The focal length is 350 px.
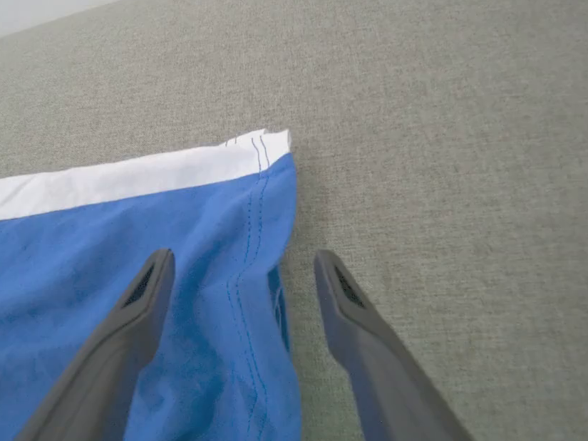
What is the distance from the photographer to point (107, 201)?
0.174m

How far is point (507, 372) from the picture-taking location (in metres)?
0.128

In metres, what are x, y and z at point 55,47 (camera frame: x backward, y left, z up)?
(-0.284, 0.214, 0.157)

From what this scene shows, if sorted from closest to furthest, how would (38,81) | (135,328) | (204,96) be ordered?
1. (135,328)
2. (204,96)
3. (38,81)

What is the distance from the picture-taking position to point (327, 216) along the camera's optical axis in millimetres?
159

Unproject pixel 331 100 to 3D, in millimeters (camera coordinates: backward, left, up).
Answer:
(-190, -20, 64)

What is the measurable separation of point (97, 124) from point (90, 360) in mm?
194

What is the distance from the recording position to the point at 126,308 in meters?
0.078

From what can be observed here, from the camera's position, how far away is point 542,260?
0.466 ft

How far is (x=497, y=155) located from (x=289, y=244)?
0.325 ft

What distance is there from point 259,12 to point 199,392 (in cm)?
24.6

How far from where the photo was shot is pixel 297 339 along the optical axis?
13.8 centimetres

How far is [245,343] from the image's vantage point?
0.130 meters

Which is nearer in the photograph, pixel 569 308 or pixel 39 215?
pixel 569 308

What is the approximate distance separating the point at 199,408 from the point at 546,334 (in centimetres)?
12.5

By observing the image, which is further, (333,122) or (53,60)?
(53,60)

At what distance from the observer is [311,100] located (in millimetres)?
192

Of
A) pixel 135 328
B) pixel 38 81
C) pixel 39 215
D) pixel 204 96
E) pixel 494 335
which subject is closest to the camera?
pixel 135 328

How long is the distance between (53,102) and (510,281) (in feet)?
0.967

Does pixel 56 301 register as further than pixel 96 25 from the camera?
No

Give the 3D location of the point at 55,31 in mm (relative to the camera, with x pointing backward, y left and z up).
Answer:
(-306, 232, 185)

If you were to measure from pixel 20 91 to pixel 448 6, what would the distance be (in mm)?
315

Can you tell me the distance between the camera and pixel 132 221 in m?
0.161
